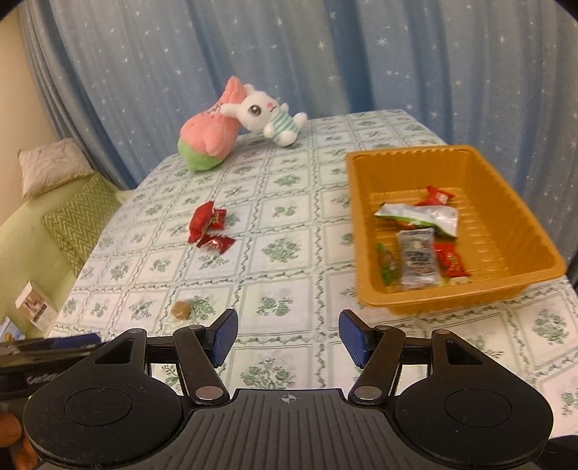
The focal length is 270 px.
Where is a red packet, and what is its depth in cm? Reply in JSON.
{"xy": [203, 213], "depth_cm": 40.7}
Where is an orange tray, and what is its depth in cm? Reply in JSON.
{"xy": [506, 252], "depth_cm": 24.6}
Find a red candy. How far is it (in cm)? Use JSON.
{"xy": [450, 260], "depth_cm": 25.5}
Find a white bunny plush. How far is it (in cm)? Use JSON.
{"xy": [259, 111], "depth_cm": 55.1}
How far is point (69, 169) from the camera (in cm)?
101.5
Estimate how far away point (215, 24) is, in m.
0.65
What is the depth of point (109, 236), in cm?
51.7
